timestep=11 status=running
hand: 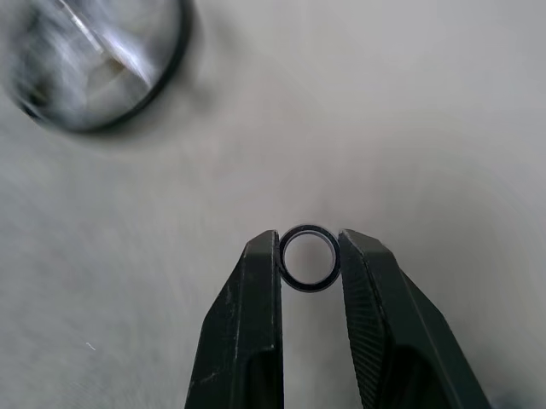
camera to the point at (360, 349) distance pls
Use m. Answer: 0.071 meters
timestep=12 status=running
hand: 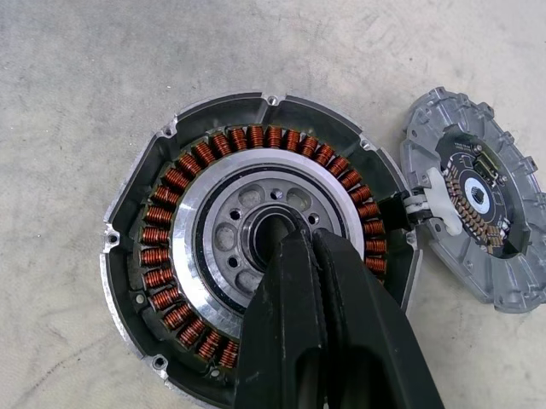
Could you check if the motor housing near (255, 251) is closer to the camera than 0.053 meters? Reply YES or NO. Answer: NO
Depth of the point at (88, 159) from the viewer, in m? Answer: 0.104 meters
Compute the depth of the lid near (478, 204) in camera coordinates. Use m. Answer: 0.121 meters
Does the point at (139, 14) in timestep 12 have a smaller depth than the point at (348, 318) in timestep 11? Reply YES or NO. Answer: NO
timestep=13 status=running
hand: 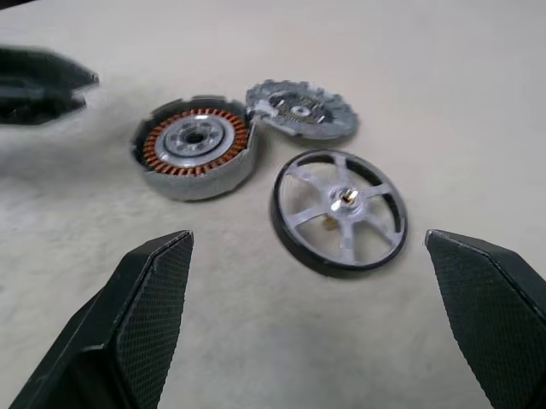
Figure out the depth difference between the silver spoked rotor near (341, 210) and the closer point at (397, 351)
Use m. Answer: 0.049 meters
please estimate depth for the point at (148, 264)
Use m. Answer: 0.073 meters
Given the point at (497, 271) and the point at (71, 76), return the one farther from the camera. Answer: the point at (71, 76)
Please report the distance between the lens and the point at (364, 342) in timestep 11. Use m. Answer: 0.068 meters
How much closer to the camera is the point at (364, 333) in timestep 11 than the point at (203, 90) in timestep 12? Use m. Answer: 0.051 meters
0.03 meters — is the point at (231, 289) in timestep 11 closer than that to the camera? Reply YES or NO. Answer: NO
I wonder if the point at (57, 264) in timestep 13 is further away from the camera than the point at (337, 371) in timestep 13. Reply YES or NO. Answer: YES
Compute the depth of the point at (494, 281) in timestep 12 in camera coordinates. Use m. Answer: 0.106 meters
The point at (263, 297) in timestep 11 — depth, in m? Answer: 0.066 meters
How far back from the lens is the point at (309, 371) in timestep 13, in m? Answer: 0.138 meters
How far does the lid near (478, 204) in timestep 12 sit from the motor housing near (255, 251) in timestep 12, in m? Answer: 0.084 meters
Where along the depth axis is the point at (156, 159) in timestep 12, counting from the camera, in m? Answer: 0.094 meters
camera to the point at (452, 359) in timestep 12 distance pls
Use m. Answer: 0.126 meters
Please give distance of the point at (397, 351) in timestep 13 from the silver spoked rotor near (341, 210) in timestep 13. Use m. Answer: 0.076 meters
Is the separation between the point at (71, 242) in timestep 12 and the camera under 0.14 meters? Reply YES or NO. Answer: YES
